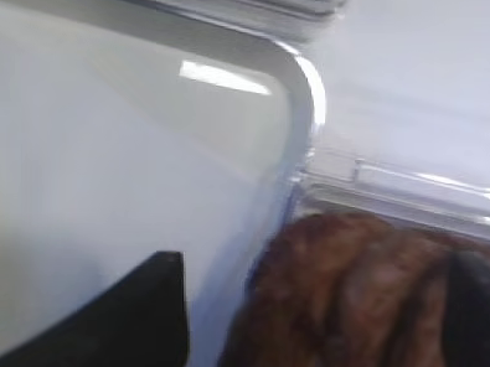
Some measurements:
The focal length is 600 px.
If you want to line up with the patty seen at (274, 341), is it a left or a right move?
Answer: Left!
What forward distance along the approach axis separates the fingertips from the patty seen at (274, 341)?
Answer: Roughly 5.3 centimeters.
